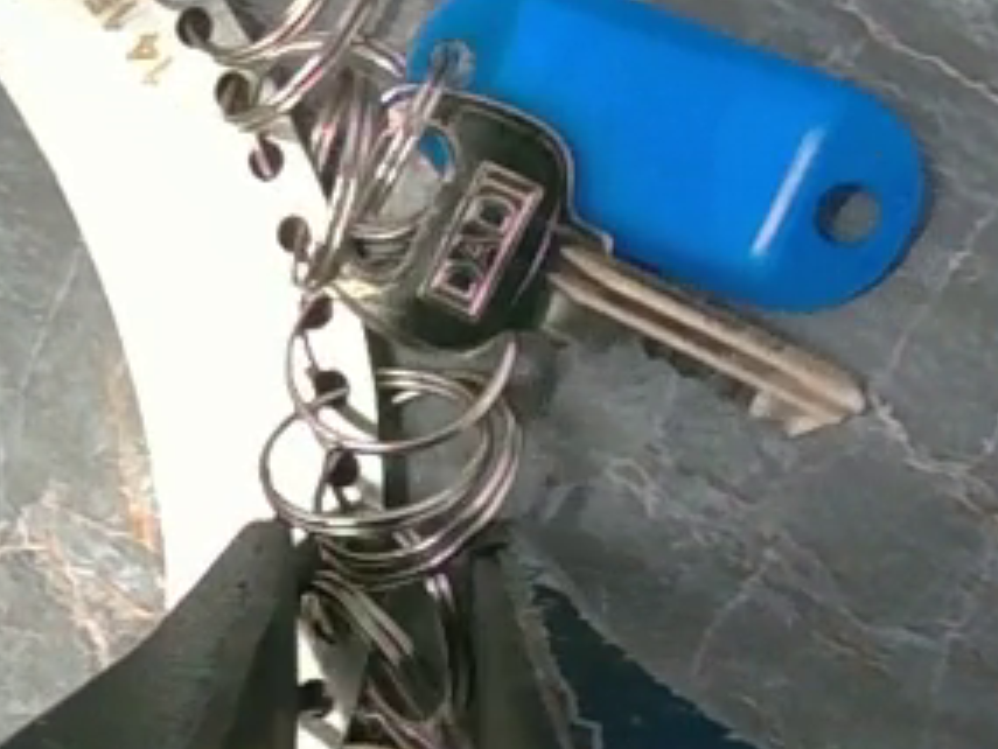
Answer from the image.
- Set the gripper width for the blue-tagged key: how wide is it?
[A] 10 millimeters
[B] 22 millimeters
[C] 99 millimeters
[D] 46 millimeters
- [B]
- Guess the length of the blue-tagged key.
[A] 50 millimeters
[B] 87 millimeters
- [A]
